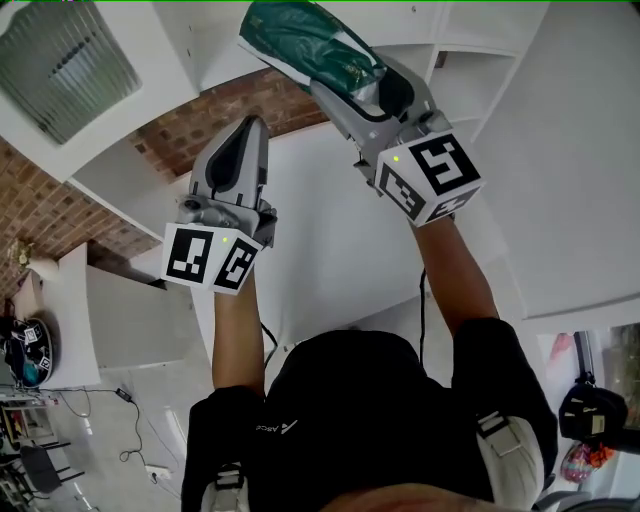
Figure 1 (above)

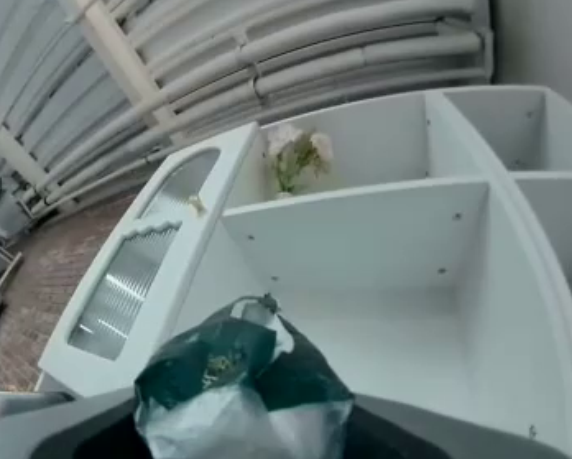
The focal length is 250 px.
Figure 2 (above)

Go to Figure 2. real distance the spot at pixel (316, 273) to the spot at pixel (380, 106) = 407 mm
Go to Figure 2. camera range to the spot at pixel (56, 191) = 1894 mm
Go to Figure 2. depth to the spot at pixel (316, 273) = 482 mm
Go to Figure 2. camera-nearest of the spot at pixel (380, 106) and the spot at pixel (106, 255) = the spot at pixel (106, 255)
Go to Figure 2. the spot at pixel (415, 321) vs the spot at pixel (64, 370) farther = the spot at pixel (415, 321)
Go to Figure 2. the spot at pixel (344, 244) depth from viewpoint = 413 mm
